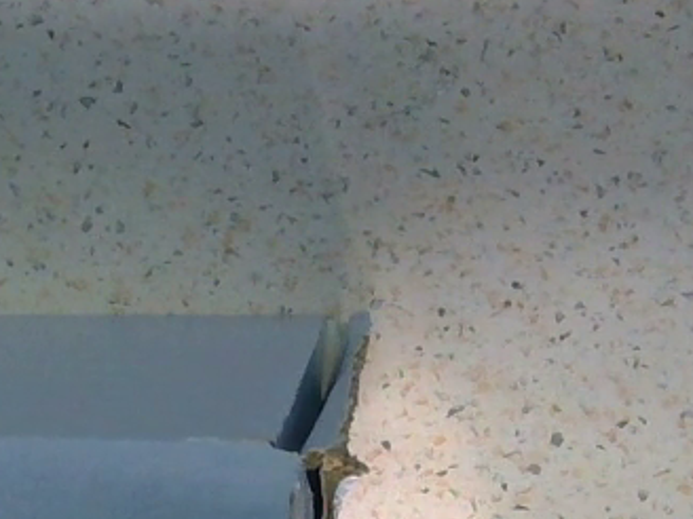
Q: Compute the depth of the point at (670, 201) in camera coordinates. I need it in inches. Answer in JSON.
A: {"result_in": 8.9}
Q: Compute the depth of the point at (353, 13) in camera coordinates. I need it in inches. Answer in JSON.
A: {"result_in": 8.9}
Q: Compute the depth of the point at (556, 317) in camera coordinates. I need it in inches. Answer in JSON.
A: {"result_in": 9.0}
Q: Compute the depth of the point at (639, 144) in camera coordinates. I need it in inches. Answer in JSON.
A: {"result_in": 8.9}
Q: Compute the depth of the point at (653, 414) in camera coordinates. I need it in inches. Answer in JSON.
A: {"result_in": 9.0}
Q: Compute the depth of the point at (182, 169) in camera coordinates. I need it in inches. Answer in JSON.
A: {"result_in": 9.0}
